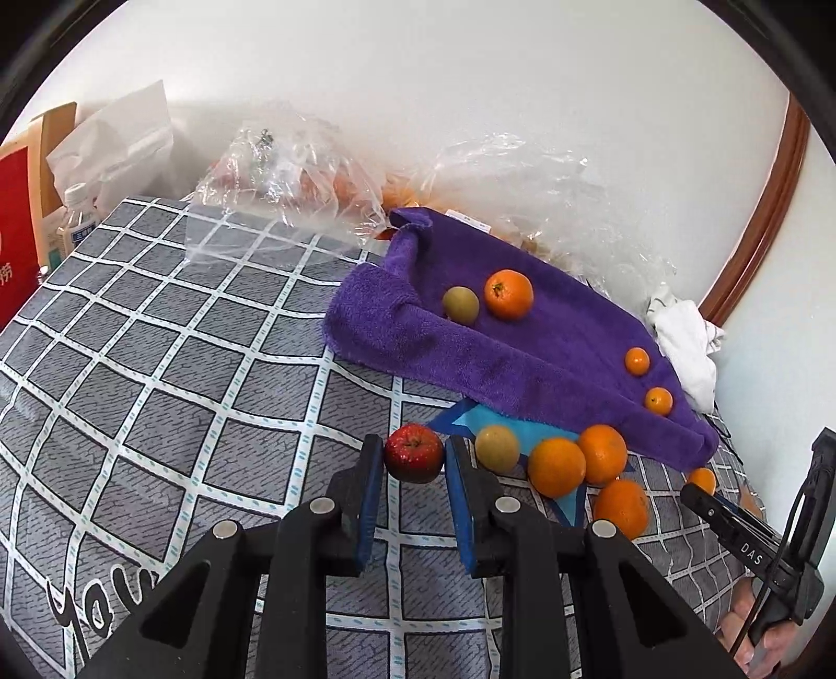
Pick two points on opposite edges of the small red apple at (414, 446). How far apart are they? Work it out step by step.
True span ≈ 2.2 cm
Opposite edges: (410, 482), (418, 424)
Apparent span = sqrt((418 - 410)^2 + (482 - 424)^2) = 59 px
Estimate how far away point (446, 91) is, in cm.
31.7
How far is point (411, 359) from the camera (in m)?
0.177
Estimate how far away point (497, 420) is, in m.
0.184
